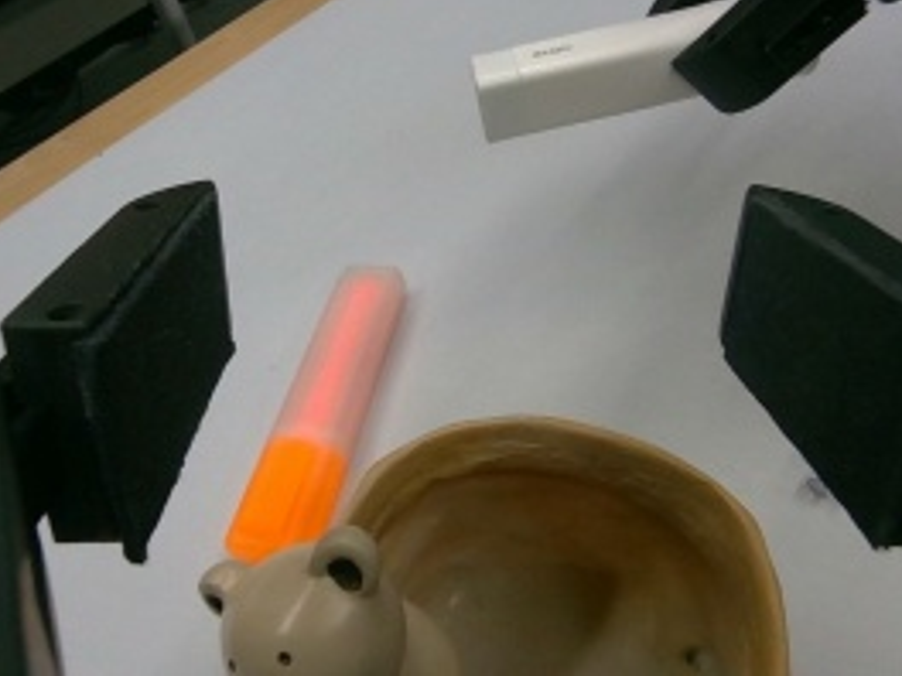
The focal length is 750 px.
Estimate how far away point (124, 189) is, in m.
0.387
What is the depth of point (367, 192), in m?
0.341
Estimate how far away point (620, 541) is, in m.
0.164
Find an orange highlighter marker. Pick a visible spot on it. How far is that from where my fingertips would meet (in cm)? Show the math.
Where the fingertips would meet: at (455, 234), depth ≈ 10.8 cm
Orange highlighter marker: at (288, 496), depth ≈ 21.5 cm
Ahead = object depth - fingertip depth = 21.5 - 10.8 = 10.7 cm
Right of the fingertips ≈ -4.4 cm
Down from the fingertips ≈ 7.1 cm
Total distance = sqrt(ahead^2 + right^2 + down^2) = sqrt(10.7^2 + (-4.4)^2 + 7.1^2) = 13.6 cm
